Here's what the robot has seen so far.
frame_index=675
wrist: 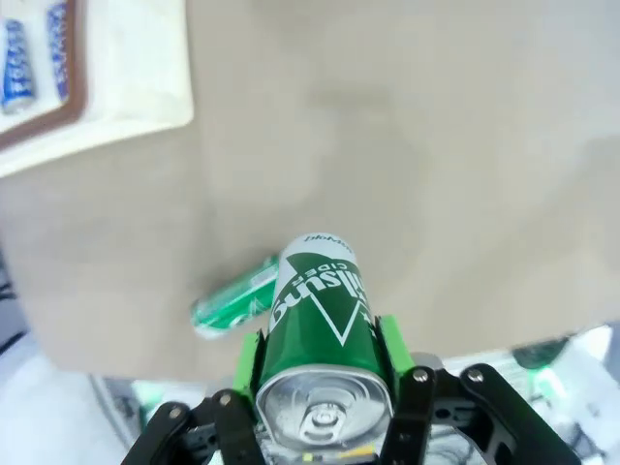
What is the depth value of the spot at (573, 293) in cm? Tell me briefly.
The depth is 45.2 cm.
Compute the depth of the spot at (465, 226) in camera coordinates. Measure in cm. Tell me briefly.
The spot at (465, 226) sits about 40.8 cm away.
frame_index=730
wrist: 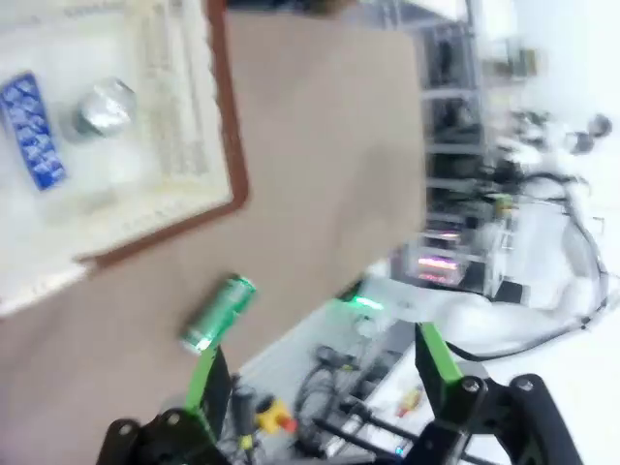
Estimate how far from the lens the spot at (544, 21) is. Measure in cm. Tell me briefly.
I'd estimate 253.5 cm.
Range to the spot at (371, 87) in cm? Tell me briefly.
The camera is 84.5 cm from the spot at (371, 87).
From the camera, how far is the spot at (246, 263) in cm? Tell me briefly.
Its depth is about 61.9 cm.
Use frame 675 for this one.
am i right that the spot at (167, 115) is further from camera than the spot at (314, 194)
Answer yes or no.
no
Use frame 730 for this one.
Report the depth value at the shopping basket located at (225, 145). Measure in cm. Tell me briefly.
Estimated at 31.5 cm.
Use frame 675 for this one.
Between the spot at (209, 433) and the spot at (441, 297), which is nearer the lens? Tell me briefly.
The spot at (209, 433) is closer to the camera.
